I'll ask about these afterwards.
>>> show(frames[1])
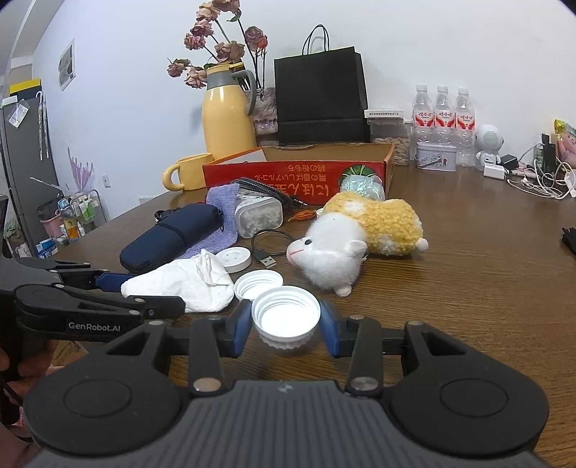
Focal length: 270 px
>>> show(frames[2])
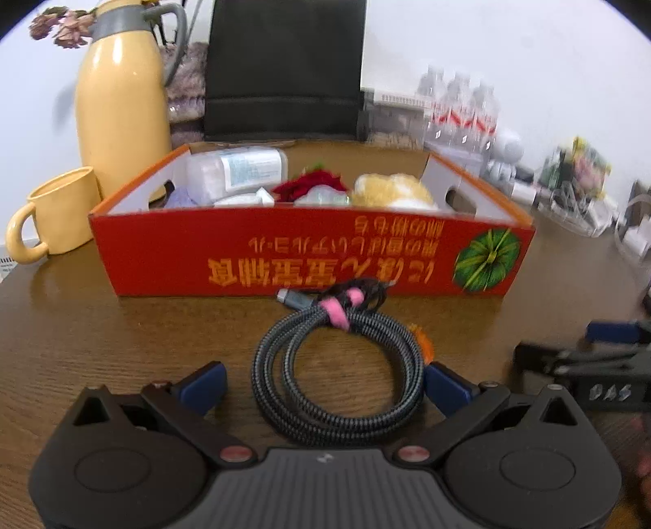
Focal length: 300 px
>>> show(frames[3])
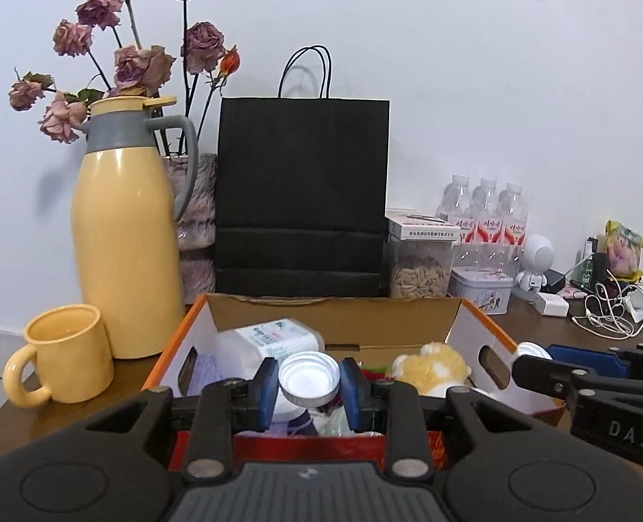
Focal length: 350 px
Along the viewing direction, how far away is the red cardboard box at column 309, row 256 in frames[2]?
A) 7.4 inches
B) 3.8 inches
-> A) 7.4 inches
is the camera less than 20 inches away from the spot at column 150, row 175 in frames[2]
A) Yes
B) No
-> A) Yes
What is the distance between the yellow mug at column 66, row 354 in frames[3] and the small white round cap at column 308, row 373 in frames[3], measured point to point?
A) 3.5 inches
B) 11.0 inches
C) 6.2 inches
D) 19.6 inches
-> B) 11.0 inches
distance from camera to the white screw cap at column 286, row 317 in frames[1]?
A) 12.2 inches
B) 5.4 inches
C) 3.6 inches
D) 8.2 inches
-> B) 5.4 inches
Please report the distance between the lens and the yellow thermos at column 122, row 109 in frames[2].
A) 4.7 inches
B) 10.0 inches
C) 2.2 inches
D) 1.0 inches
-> B) 10.0 inches
